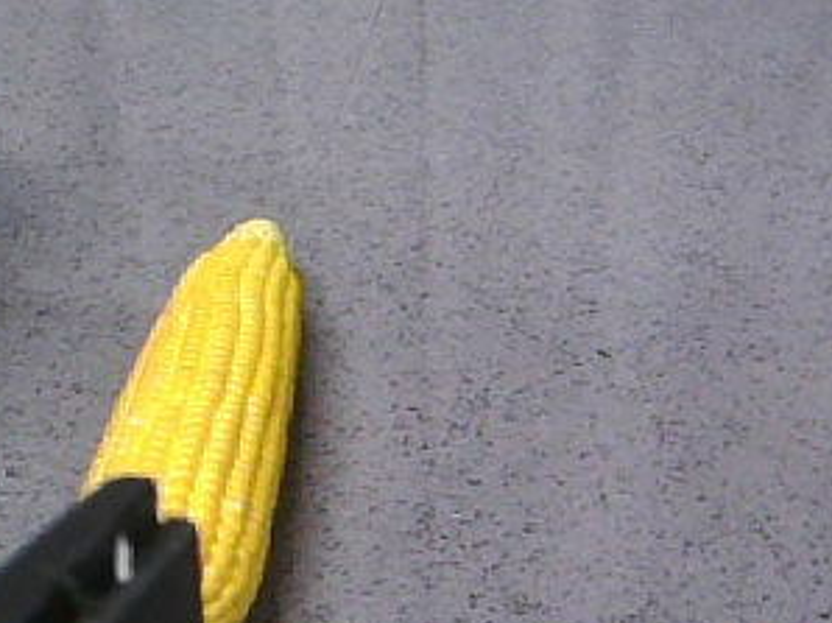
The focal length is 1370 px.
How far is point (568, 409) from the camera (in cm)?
45.5
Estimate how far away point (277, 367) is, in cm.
41.4
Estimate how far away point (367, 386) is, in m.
0.461
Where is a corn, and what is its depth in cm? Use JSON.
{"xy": [199, 420], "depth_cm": 37.4}
